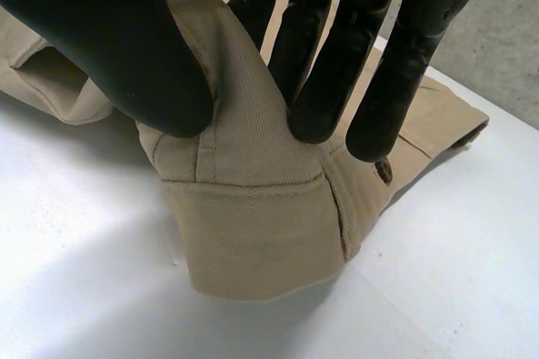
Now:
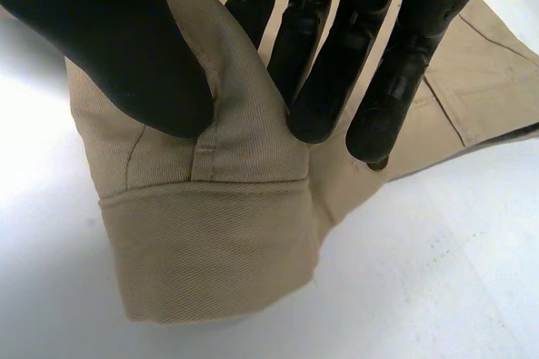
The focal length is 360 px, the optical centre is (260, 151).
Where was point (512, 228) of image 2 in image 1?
[487, 304]
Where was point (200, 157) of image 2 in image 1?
moved
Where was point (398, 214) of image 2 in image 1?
[363, 343]
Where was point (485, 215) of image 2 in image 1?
[456, 300]
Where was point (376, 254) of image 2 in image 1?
out of view
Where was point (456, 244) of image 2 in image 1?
[442, 354]
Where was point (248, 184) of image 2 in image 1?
moved
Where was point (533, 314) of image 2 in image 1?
out of view
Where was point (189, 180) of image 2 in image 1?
moved
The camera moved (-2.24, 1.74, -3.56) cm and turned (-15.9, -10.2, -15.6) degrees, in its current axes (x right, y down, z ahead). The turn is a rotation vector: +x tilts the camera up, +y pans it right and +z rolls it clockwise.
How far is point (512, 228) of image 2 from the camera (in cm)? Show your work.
Same point in image 1: (487, 304)
Lens distortion: small
Without the rotation = (487, 304) rotated by (15.9, 10.2, 15.6) degrees = (518, 272)
Disparity in y = 272 - 228 = 44 px
Pixels from centre = 272 - 151 = 121 px
Depth = (focal length × move down - pixels from centre × move ahead) / disparity = (360 × 1.74 - 121 × (-3.56)) / 44 = (626.4 - (-430.76)) / 44 = 1057.16 / 44 = 24.0 cm
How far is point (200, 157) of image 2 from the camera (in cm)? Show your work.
Same point in image 1: it moved, so can't triangulate
Depth by eye ≈ 11.3 cm
